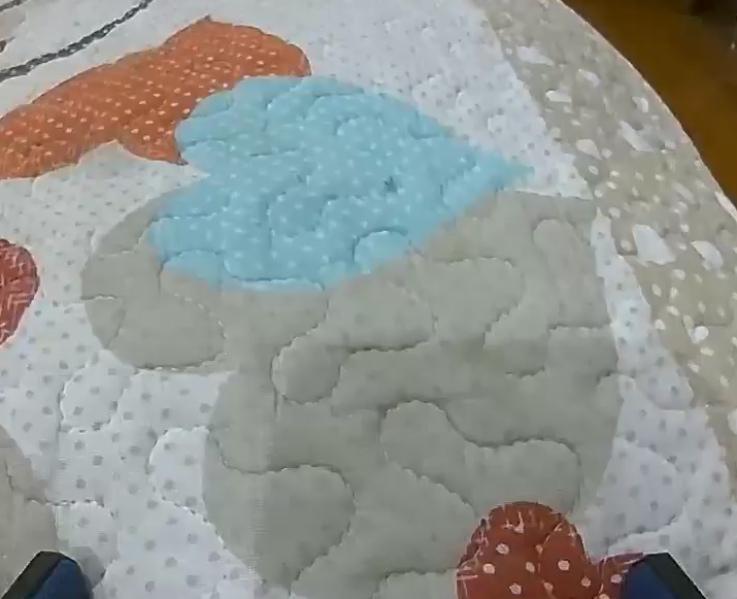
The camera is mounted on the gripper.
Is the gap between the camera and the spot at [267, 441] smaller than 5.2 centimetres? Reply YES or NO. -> NO
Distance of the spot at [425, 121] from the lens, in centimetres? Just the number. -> 18.6
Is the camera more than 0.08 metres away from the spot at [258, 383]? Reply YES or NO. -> YES
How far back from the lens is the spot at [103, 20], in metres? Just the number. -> 0.260
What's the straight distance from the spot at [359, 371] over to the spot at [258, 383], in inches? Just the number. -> 0.8
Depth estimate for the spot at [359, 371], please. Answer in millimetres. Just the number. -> 128
